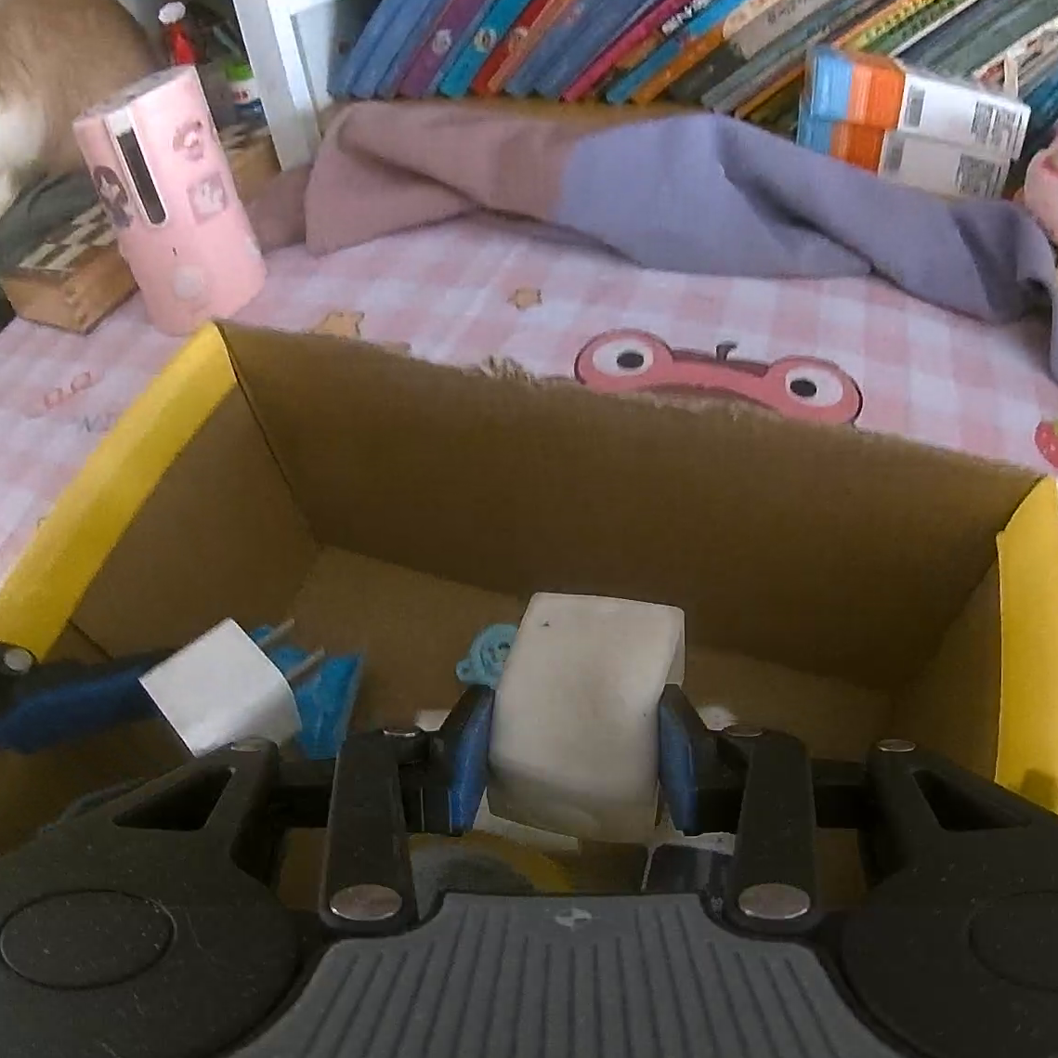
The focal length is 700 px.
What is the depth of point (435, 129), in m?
0.402
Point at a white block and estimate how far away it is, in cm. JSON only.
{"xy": [573, 750], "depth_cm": 12.7}
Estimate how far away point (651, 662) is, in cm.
13.7
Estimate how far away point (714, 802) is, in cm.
9.0
